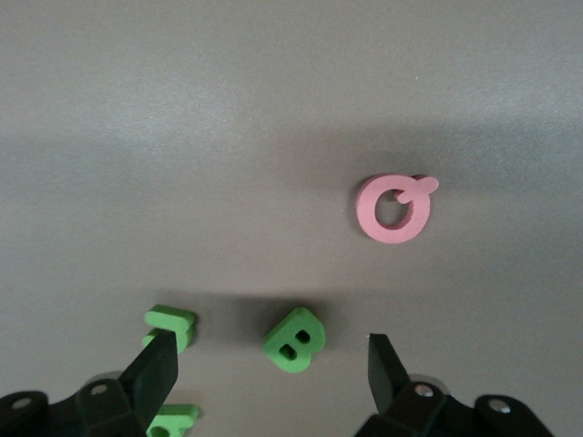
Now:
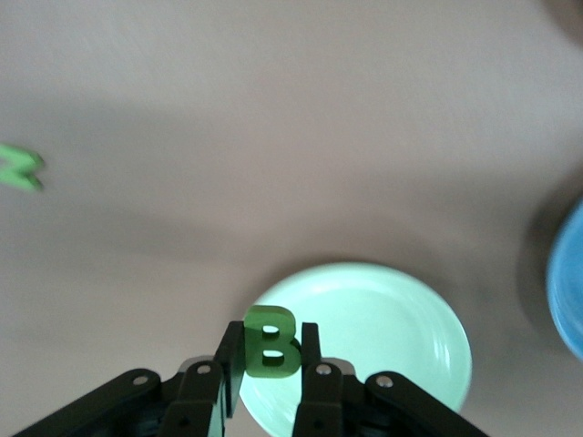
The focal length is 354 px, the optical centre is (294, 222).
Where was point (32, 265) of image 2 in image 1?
out of view
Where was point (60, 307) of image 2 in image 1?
out of view
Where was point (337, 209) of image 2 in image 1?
out of view
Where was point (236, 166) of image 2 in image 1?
out of view
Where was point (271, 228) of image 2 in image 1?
out of view
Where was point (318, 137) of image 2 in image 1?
out of view
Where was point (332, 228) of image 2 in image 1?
out of view
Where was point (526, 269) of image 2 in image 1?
out of view
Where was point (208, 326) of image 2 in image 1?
out of view
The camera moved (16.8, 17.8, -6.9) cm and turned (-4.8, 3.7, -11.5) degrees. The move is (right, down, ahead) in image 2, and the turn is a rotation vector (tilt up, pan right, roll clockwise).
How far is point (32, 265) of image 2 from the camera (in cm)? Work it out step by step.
Same point in image 1: out of view, so can't triangulate
Depth: about 31.8 cm
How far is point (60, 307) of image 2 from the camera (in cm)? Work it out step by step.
Same point in image 1: out of view, so can't triangulate
Depth: about 32.9 cm
